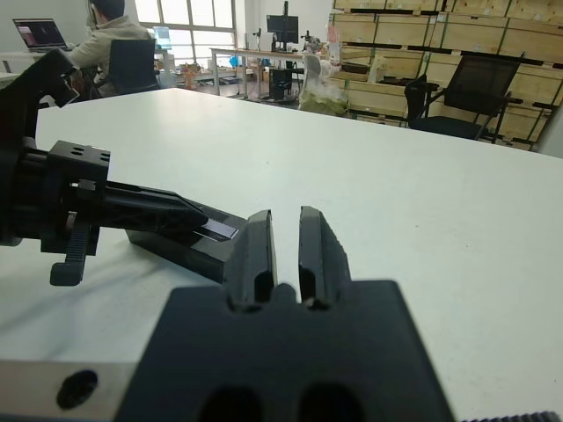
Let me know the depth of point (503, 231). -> It's roughly 0.277 m from the lens.
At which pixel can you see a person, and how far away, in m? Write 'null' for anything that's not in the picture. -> (110, 34), 1.550 m
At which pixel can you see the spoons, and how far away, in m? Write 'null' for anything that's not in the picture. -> null
